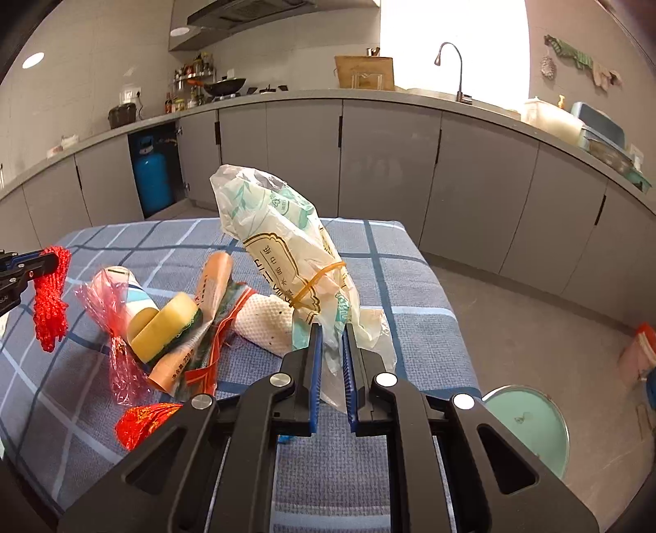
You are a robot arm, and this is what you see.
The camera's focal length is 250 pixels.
**Question:** Please determine whether the spot at pixel <527, 226> is closer to the camera than the spot at pixel <198, 422>.
Options: No | Yes
**Answer:** No

**Question:** I want the one farther from the camera, the spot at pixel <345, 486> or the spot at pixel <460, 374>.
Options: the spot at pixel <345, 486> | the spot at pixel <460, 374>
**Answer:** the spot at pixel <460, 374>

**Question:** For the log: distance between the spot at pixel <460, 374> and the spot at pixel <227, 204>?
Options: 35.1 cm | 15.6 cm | 23.4 cm | 52.6 cm
**Answer:** 23.4 cm

**Question:** Of the spot at pixel <356, 123> and the spot at pixel <290, 247>, is the latter farther from the camera?
Options: No | Yes
**Answer:** No

**Question:** Q: distance between the spot at pixel <527, 226> and the spot at pixel <356, 123>?
Options: 31.7 cm | 52.5 cm | 87.0 cm
**Answer:** 87.0 cm

**Question:** Between the spot at pixel <290, 247> and the spot at pixel <198, 422>, how far is it?
Options: 9.1 cm | 4.3 cm
**Answer:** 9.1 cm

